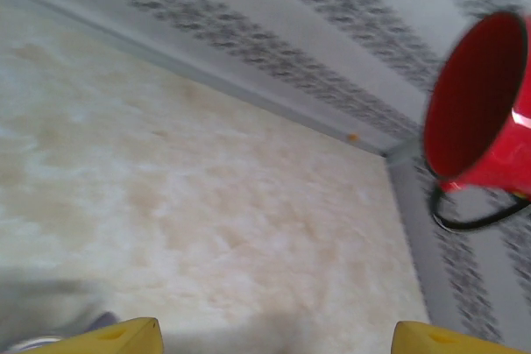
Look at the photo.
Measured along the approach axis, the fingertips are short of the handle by 12.7 cm.
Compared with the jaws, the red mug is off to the right.
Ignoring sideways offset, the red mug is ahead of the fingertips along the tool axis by 13.4 cm.
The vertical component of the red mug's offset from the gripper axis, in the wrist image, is 3.1 cm up.
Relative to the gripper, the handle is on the right.
